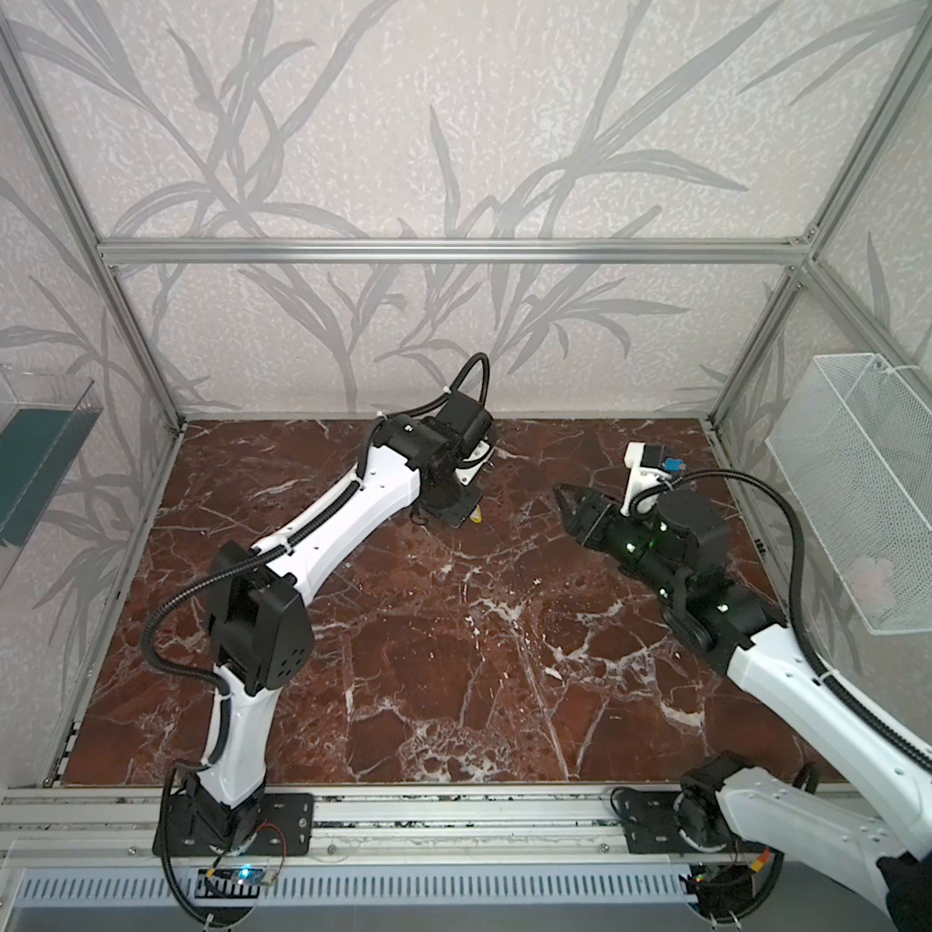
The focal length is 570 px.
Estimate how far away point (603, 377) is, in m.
1.212
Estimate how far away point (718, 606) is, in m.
0.568
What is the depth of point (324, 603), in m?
0.958
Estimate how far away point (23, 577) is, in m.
0.823
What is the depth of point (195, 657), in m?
0.907
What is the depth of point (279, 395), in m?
1.234
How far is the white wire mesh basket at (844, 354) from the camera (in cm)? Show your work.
Opposite edges: (811, 356), (876, 353)
True span ≈ 9.6 cm
Apparent span = √((876 - 811)² + (356 - 353)²) = 65 px
Depth = focal length × true span / apparent span = 570 × 9.6 / 65 = 84.2 cm
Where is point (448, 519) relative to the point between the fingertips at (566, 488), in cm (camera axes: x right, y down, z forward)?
-15.9, 4.1, 0.2
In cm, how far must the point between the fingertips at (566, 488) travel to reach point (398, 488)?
28.6
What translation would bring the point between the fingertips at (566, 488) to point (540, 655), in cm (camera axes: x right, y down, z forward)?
-0.7, 27.0, 14.0
